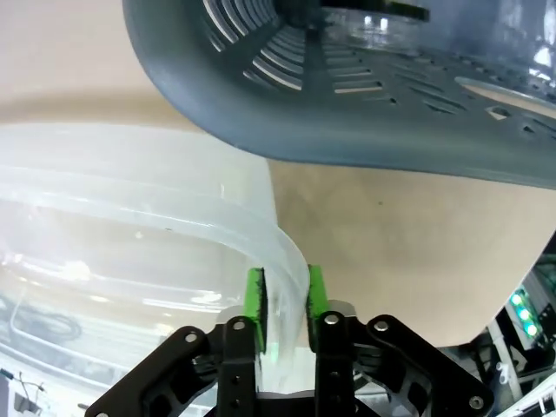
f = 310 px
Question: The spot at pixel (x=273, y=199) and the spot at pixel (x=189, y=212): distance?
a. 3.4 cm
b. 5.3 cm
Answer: b. 5.3 cm

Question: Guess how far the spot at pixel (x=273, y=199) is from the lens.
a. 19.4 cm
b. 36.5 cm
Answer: a. 19.4 cm

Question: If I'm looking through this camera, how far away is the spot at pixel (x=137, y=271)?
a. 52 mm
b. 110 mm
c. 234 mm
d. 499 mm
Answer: c. 234 mm

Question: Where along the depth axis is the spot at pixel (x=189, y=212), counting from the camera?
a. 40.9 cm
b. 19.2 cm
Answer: b. 19.2 cm

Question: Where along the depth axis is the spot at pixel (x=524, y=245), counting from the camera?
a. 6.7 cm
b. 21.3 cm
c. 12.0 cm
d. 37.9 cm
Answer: b. 21.3 cm

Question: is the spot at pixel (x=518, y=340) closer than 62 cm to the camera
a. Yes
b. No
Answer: b. No

